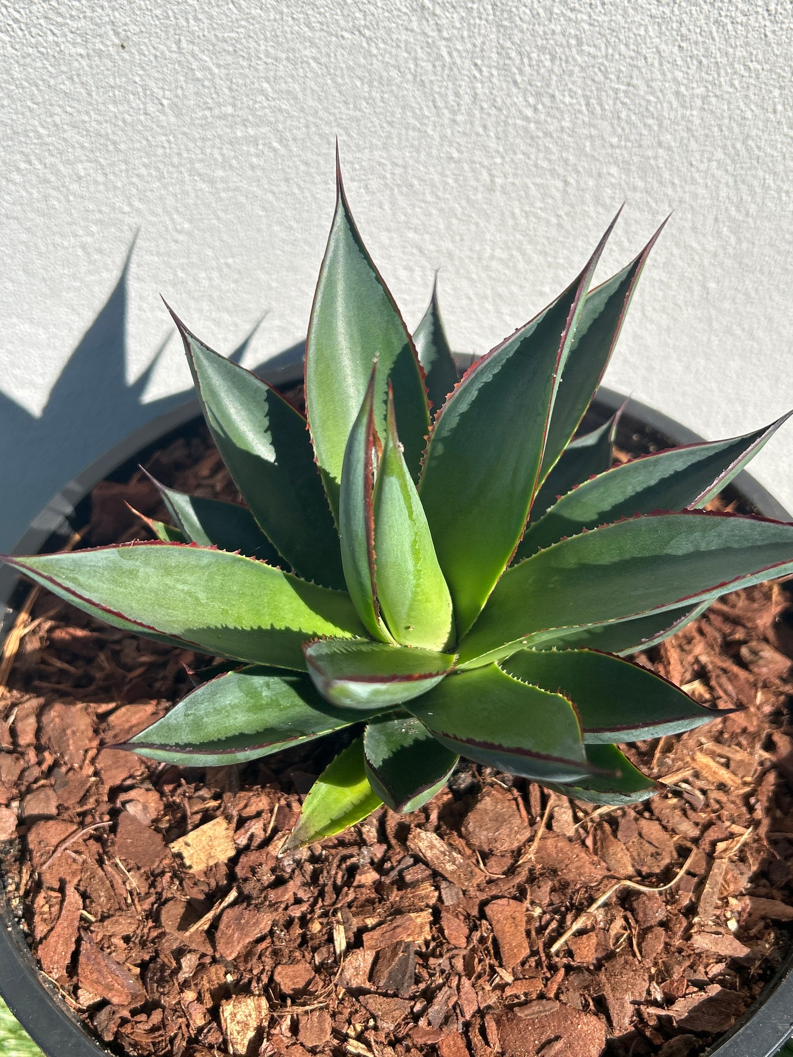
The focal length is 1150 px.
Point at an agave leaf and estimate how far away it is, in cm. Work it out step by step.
Position in the image: (495, 449)
Edges: (457, 627), (616, 218)
Apparent span = sqrt((616 - 457)**2 + (627 - 218)**2) = 439 px
Physical span ~ 18.0 cm
Distance from the camera = focal length * physical span / apparent span = 1150 * 18.0 / 439 = 47.2 cm
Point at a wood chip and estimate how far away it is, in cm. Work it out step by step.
Position in the image: (61, 937)
Edges: (50, 976), (75, 888)
Apparent span = sqrt((75 - 50)**2 + (976 - 888)**2) = 91 px
Physical span ~ 4.0 cm
Distance from the camera = focal length * physical span / apparent span = 1150 * 4.0 / 91 = 50.5 cm
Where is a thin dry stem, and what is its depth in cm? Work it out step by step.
Position in the image: (608, 897)
Edges: (551, 947), (696, 853)
Apparent span = sqrt((696 - 551)**2 + (947 - 853)**2) = 173 px
Physical span ~ 7.5 cm
Distance from the camera = focal length * physical span / apparent span = 1150 * 7.5 / 173 = 49.9 cm
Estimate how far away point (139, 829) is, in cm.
53.2
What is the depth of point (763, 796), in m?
0.541
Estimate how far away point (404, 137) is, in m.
0.635
